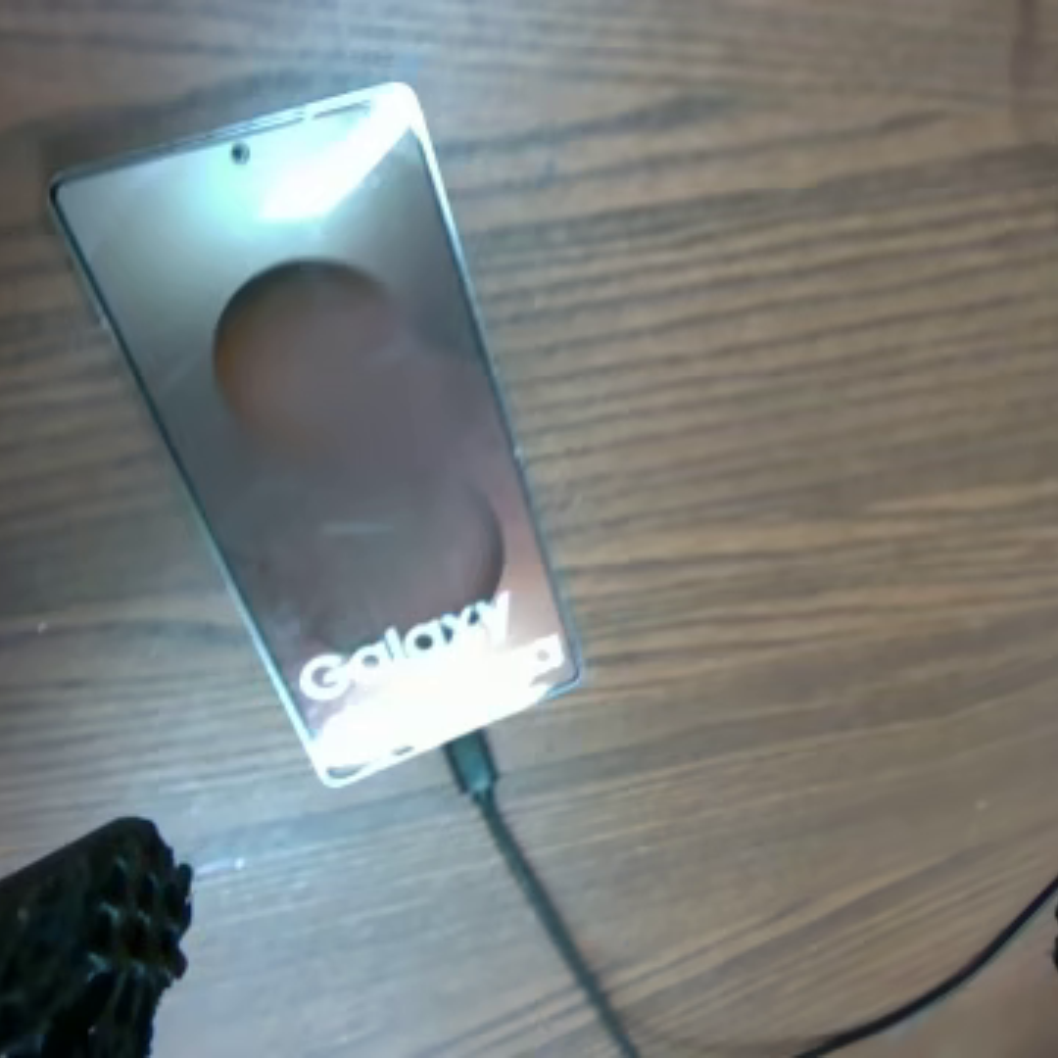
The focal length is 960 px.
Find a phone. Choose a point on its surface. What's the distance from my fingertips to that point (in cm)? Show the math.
Where the fingertips would meet: pixel (621, 868), depth ~ 9.5 cm
Phone: pixel (260, 236), depth ~ 20.7 cm
Forward = object depth - fingertip depth = 20.7 - 9.5 = 11.2 cm
Right of the fingertips ~ -8.0 cm
Down from the fingertips ~ -9.8 cm
Straight-line distance = sqrt(forward**2 + right**2 + down**2) = sqrt(11.2**2 + (-8.0)**2 + (-9.8)**2) = 16.9 cm
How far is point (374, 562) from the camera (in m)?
0.246
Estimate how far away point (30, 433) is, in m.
0.210
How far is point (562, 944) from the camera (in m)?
0.328
